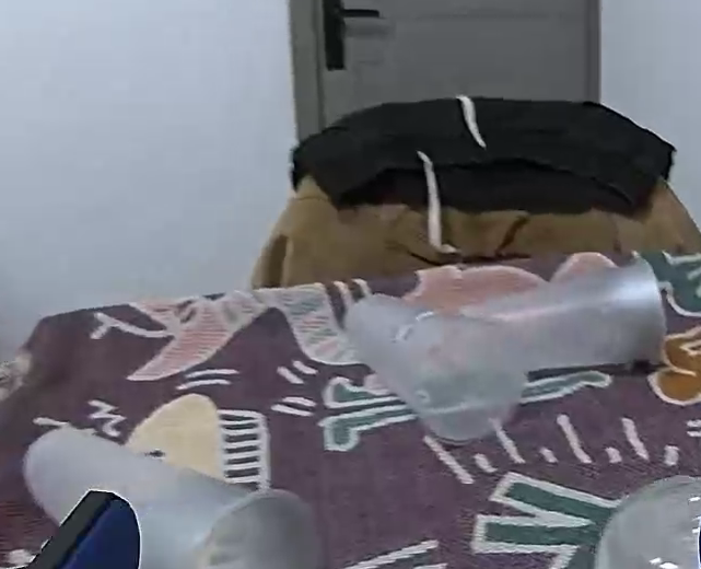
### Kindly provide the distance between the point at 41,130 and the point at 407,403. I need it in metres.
1.584

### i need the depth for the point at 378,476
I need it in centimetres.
40.7

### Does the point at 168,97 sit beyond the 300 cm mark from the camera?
no

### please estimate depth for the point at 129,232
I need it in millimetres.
1801

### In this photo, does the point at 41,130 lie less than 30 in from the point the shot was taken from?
no

